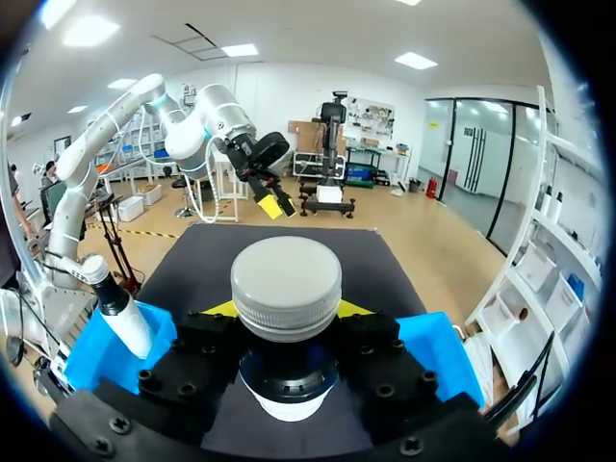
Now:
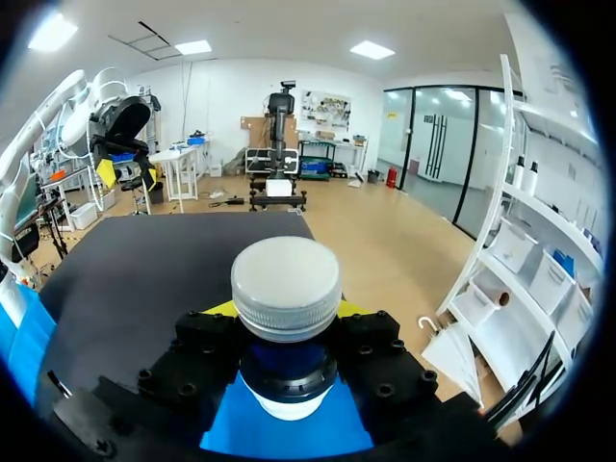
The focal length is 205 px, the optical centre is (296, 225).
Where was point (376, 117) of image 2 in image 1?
[418, 127]
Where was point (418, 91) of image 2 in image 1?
[458, 102]
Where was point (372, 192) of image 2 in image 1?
[412, 202]
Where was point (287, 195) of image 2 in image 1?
[337, 202]
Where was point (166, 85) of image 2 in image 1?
[211, 85]
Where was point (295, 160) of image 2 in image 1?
[342, 166]
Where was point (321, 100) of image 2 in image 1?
[366, 107]
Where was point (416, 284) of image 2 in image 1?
[450, 294]
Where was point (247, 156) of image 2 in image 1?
[296, 160]
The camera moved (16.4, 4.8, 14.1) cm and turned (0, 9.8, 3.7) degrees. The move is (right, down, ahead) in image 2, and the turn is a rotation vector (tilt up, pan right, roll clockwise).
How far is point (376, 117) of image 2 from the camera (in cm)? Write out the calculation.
Same point in image 1: (418, 127)
Lens distortion: too large to triangulate
Depth by eye ≈ 410.8 cm
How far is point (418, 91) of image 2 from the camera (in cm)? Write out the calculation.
Same point in image 1: (458, 102)
Lens distortion: too large to triangulate
Depth by eye ≈ 293.1 cm
